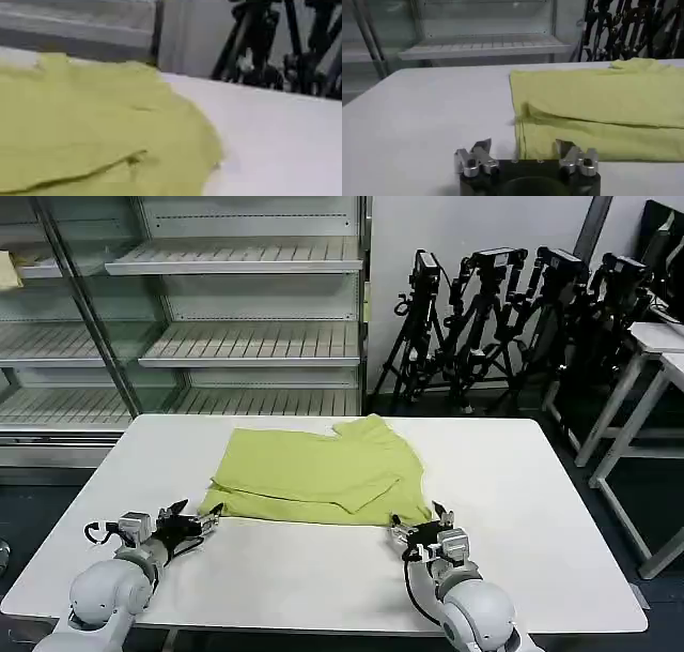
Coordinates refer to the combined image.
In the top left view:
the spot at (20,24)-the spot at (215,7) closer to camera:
spot at (20,24)
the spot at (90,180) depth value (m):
0.305
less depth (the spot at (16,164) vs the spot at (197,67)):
spot at (16,164)
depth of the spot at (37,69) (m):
0.506
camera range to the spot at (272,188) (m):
0.329
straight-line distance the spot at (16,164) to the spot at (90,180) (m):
0.060
